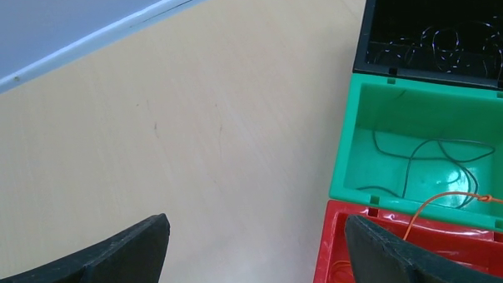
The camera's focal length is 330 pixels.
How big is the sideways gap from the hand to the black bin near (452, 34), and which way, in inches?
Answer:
8.1 inches to the right
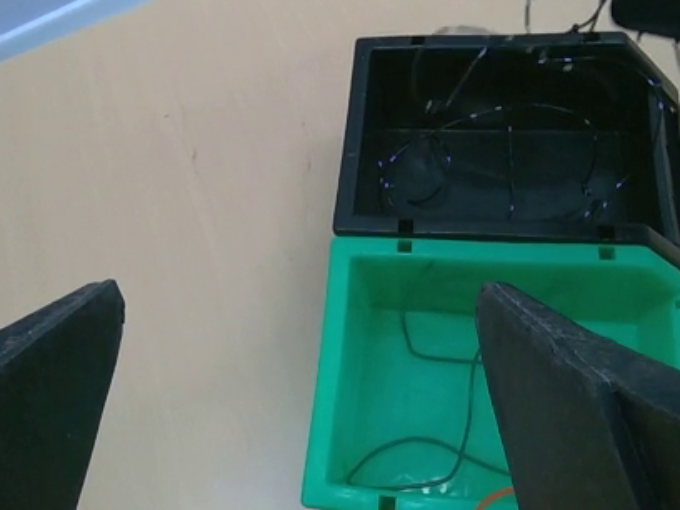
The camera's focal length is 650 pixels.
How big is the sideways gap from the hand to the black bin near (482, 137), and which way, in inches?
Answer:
4.1 inches to the right
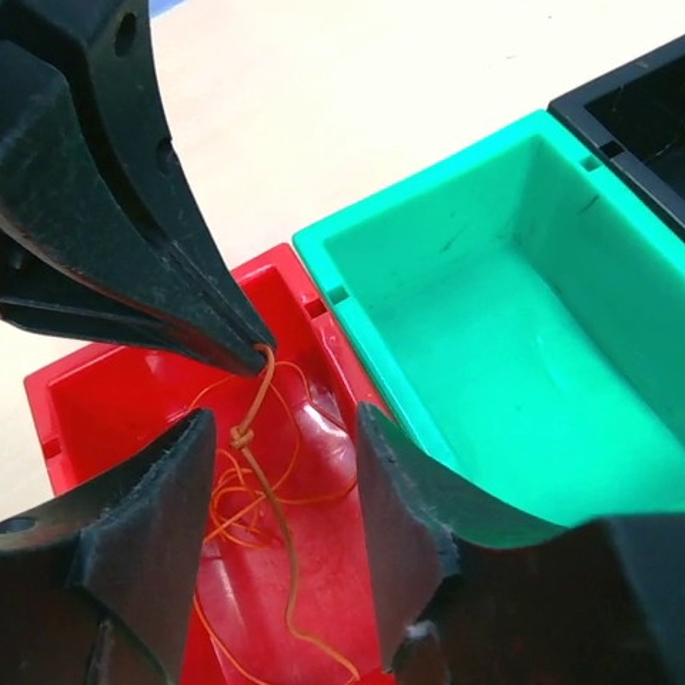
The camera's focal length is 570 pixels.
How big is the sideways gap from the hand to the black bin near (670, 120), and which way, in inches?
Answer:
7.0 inches to the right
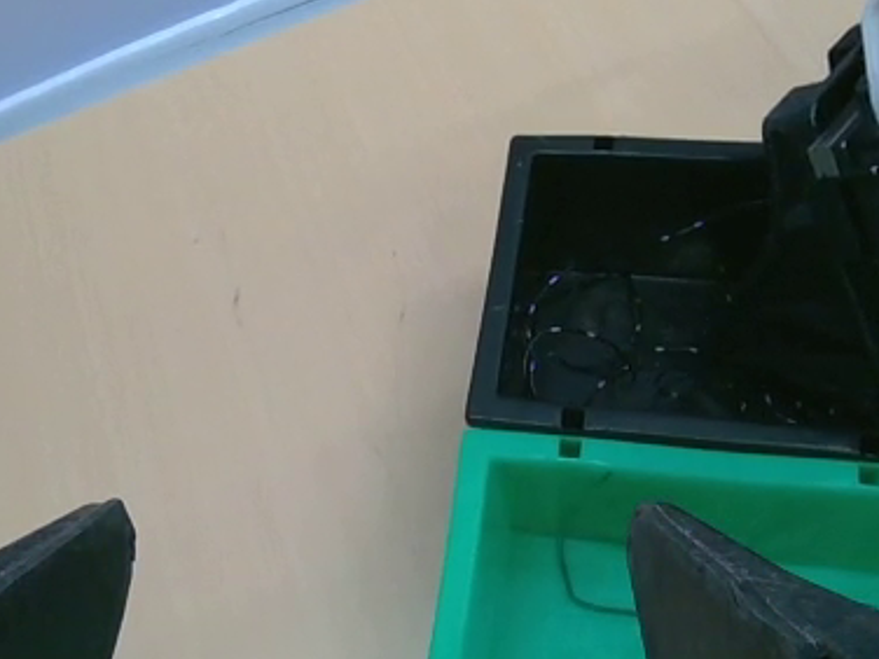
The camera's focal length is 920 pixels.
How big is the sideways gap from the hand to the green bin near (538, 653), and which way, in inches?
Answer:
2.1 inches to the right
